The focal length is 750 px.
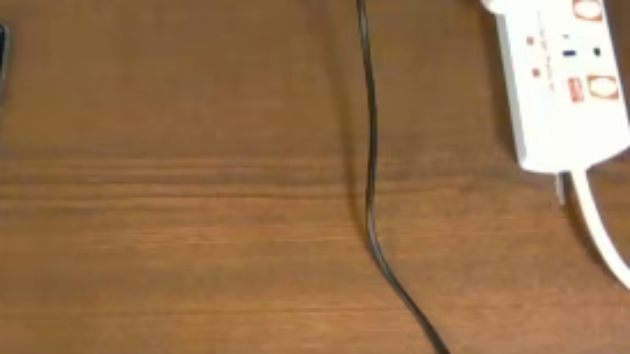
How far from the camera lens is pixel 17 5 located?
1.754 ft

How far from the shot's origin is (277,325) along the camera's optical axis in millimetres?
476

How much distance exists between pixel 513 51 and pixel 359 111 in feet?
0.345

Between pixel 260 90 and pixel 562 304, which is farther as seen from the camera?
pixel 260 90

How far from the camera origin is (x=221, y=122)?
511 mm

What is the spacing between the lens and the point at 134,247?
487 mm

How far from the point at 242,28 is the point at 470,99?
16.4 centimetres

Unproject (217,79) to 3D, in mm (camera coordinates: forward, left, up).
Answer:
(519, 69, 69)

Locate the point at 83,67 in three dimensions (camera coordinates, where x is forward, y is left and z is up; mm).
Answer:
(521, 167, 79)

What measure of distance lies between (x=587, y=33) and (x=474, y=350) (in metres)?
0.214

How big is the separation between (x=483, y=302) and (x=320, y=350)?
10.4 cm

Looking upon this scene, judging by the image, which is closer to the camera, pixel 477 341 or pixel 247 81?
pixel 477 341

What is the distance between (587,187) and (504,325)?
99 millimetres

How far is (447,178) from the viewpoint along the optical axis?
1.646 ft

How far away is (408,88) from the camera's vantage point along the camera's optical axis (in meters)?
0.518

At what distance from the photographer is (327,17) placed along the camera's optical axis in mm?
532

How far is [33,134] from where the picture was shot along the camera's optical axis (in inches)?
19.97

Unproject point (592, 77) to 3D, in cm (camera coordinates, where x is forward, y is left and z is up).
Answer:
(49.3, -17.2, 6.4)

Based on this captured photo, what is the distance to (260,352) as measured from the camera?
472mm

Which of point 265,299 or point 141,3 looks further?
point 141,3

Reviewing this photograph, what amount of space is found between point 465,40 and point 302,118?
12.6cm
